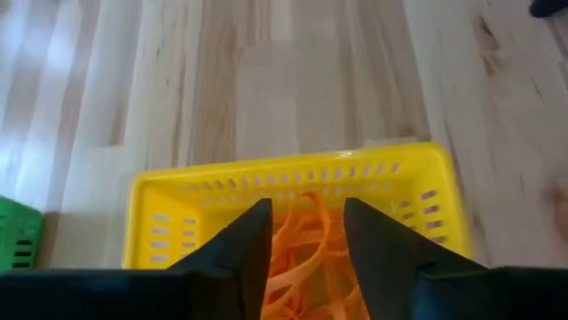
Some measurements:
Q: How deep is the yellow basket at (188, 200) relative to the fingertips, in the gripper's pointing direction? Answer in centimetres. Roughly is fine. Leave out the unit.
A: 5
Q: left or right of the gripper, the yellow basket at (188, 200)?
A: left
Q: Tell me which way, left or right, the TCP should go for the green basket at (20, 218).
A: left
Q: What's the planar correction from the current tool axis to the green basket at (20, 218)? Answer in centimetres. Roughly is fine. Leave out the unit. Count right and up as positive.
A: (-19, -4)
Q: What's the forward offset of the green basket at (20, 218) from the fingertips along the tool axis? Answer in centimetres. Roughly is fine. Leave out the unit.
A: 7
